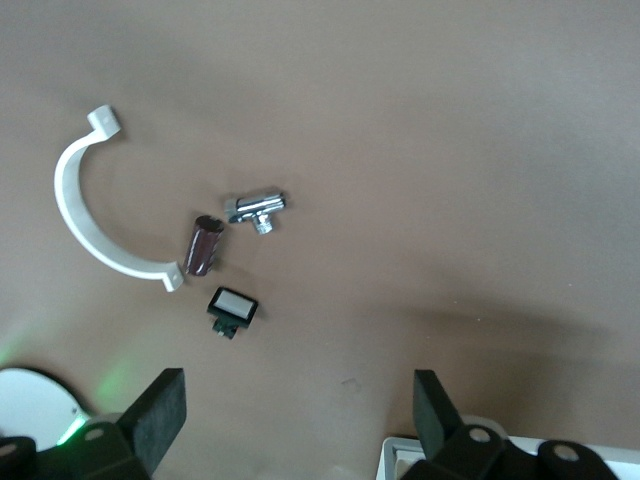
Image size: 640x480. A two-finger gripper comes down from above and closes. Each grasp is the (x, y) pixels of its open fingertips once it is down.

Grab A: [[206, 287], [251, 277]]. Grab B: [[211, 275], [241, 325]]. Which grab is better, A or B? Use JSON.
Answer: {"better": "B", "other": "slips"}

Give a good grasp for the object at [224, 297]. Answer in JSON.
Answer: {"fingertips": [[200, 294], [267, 321]]}

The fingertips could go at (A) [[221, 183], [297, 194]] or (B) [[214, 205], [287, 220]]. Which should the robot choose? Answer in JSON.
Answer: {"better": "B", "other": "slips"}

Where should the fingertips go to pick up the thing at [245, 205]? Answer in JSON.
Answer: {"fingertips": [[251, 183], [267, 236]]}

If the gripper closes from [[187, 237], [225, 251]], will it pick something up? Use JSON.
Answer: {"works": true}

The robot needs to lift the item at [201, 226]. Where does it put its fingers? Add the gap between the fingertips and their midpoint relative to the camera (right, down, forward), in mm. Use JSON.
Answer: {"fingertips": [[185, 235], [227, 252]], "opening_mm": 49, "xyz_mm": [-125, -1, 416]}

